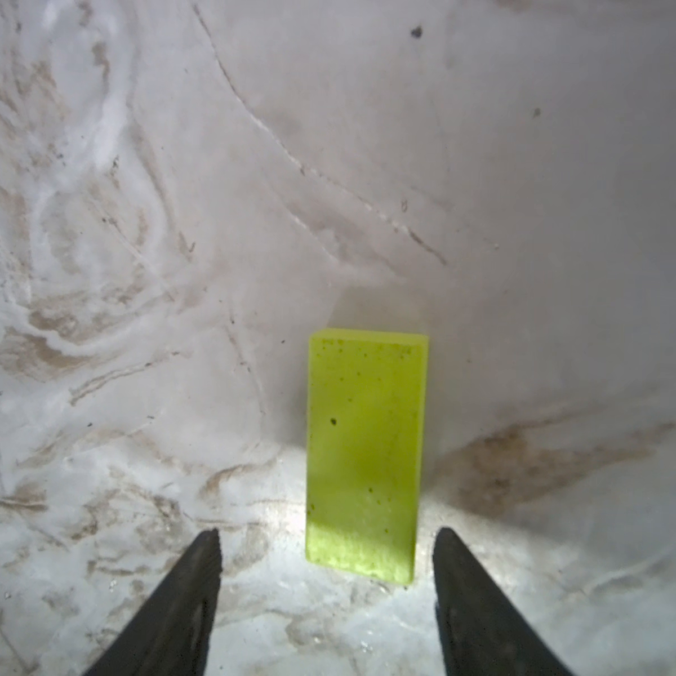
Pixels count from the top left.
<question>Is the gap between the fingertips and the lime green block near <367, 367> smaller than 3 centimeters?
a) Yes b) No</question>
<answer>b)</answer>
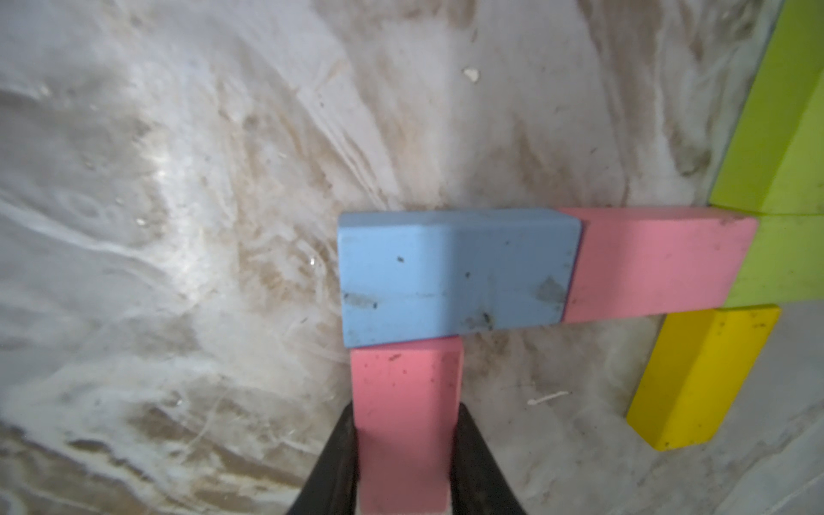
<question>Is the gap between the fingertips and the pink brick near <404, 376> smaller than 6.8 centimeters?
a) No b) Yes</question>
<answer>b)</answer>
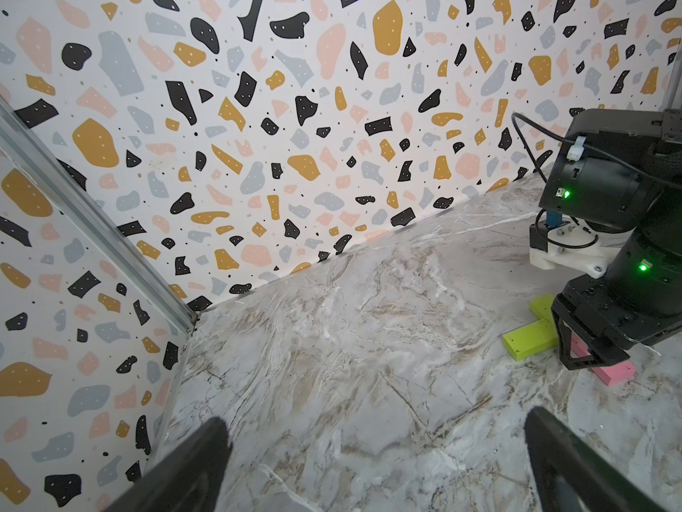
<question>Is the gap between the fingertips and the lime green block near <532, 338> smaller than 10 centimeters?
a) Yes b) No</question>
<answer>b)</answer>
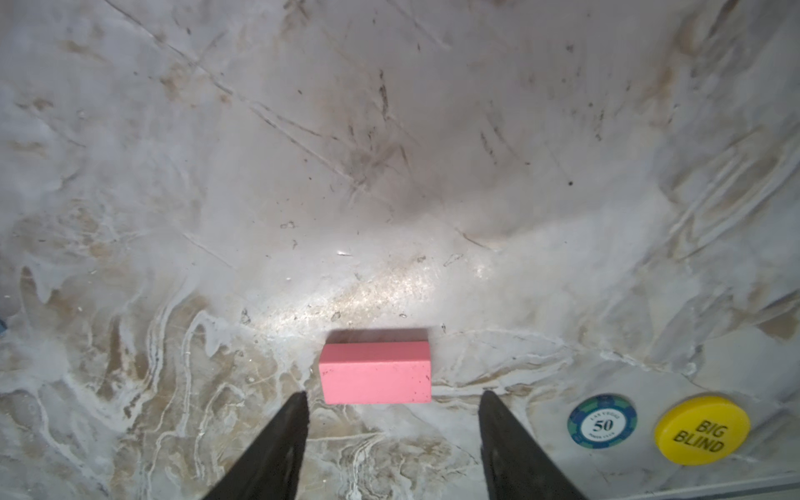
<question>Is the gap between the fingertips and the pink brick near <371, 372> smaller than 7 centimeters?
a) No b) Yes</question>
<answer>b)</answer>
